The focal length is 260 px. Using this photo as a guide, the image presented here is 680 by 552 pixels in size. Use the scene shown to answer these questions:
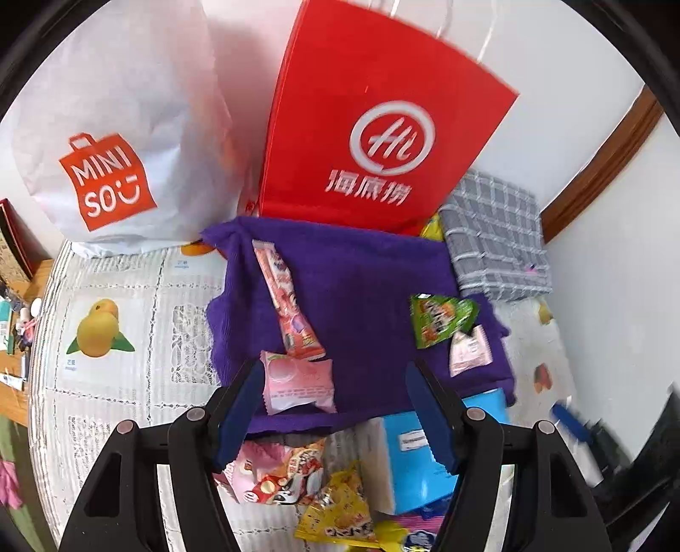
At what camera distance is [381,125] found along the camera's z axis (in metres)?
0.197

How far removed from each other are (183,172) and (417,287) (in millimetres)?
298

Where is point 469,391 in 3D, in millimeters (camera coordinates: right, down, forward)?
(148, 106, 247)

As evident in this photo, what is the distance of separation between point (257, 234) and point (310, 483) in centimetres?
24.3

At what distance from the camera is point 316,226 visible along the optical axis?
288mm

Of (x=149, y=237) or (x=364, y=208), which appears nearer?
(x=149, y=237)

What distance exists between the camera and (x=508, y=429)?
0.067 metres

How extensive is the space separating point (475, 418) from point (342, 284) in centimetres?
23.8

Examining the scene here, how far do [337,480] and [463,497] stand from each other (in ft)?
0.463

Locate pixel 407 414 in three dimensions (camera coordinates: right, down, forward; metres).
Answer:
(0.058, 0.095, 0.189)

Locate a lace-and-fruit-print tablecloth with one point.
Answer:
(127, 271)

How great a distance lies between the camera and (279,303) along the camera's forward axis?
0.779ft

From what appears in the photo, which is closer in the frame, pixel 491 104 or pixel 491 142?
pixel 491 104

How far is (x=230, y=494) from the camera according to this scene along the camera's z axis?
141mm

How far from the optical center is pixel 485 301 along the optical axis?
0.321 meters

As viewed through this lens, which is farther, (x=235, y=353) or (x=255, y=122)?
(x=255, y=122)

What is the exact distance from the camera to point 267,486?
13.8cm

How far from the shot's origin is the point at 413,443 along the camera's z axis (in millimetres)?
173
